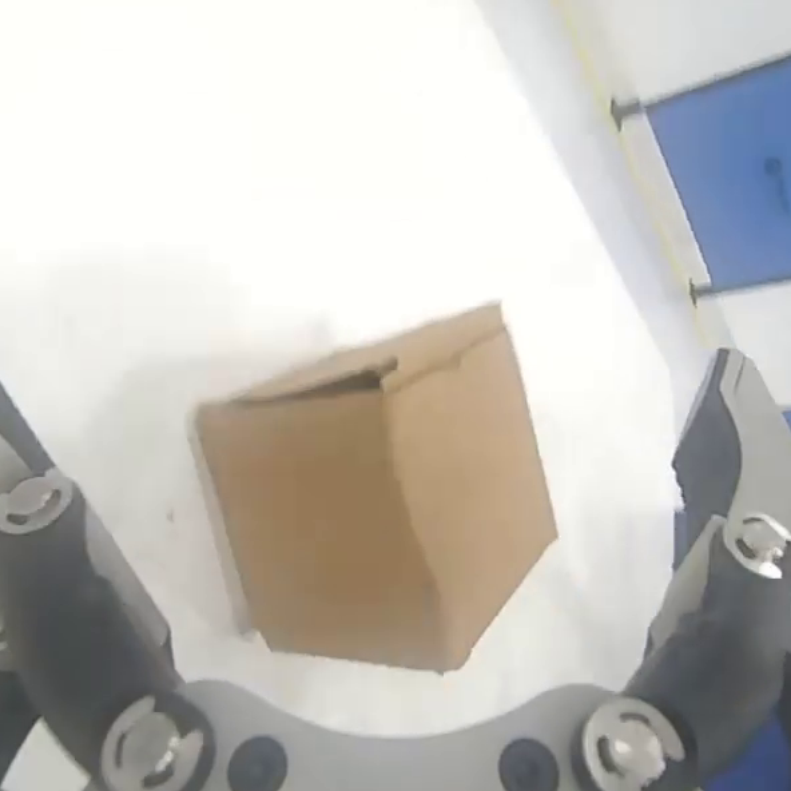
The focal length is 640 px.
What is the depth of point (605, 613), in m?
0.476
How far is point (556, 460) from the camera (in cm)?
44.4
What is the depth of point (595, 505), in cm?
49.3
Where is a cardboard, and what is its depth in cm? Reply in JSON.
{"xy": [377, 481], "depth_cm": 17.1}
